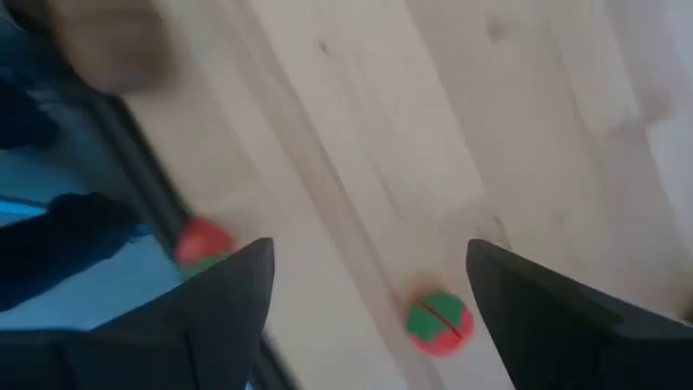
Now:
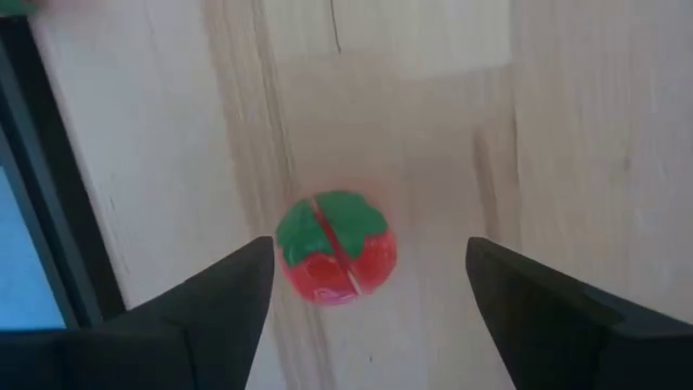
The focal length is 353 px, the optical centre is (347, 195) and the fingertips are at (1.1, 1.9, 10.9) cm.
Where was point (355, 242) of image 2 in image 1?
[456, 319]
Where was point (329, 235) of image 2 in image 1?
[443, 320]
